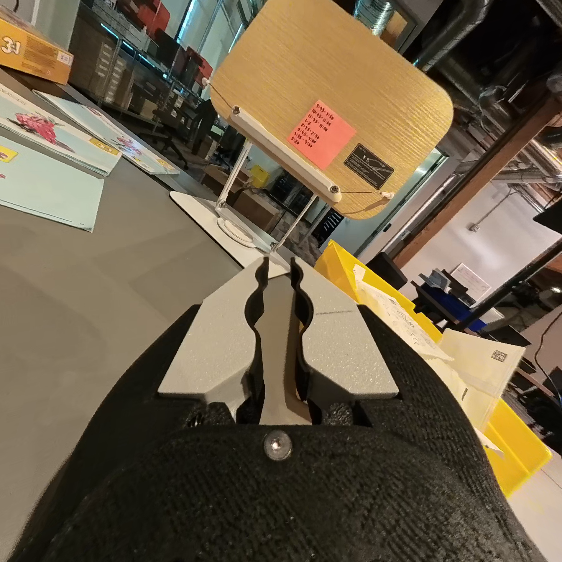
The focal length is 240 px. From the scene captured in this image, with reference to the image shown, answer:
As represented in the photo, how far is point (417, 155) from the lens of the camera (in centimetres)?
36.4

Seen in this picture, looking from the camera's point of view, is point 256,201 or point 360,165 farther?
point 256,201

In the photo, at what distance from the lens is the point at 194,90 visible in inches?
165.82

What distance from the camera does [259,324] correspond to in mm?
271

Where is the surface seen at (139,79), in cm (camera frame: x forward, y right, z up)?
(320.8, -192.5, 273.6)

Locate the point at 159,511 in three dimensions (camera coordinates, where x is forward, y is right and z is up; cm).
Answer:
(4.2, -2.1, -4.0)

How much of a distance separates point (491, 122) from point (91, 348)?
3781mm

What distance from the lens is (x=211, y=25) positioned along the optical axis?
460.3 cm

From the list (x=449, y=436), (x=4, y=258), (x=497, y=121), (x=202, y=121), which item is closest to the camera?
(x=449, y=436)

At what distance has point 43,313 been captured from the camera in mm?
140

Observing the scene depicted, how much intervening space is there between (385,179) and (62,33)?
12.667 feet

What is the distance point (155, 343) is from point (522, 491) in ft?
1.92

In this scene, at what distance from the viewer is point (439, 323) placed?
262.7cm

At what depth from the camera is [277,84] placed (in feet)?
1.21

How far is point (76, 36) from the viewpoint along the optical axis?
252.0 cm

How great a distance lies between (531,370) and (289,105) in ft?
9.32

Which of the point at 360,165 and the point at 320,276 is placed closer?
the point at 320,276

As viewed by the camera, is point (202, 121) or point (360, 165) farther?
point (202, 121)

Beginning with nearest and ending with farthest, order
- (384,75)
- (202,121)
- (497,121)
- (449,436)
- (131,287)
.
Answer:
(449,436) → (131,287) → (384,75) → (497,121) → (202,121)

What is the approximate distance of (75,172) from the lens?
0.27 metres

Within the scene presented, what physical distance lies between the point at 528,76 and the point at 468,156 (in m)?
1.40

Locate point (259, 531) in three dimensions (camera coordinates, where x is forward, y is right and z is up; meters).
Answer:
(0.040, -0.004, -0.042)

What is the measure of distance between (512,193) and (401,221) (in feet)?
7.00
